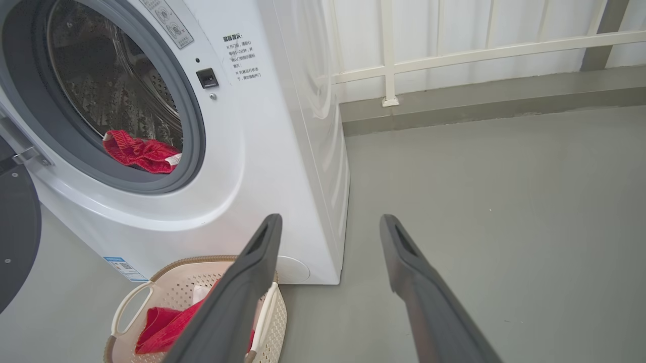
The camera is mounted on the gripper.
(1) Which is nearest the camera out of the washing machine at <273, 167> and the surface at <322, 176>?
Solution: washing machine at <273, 167>
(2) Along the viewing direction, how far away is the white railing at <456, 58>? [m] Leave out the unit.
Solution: 0.923
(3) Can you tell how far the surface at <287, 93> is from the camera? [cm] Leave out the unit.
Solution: 29.9
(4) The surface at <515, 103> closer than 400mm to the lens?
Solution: no
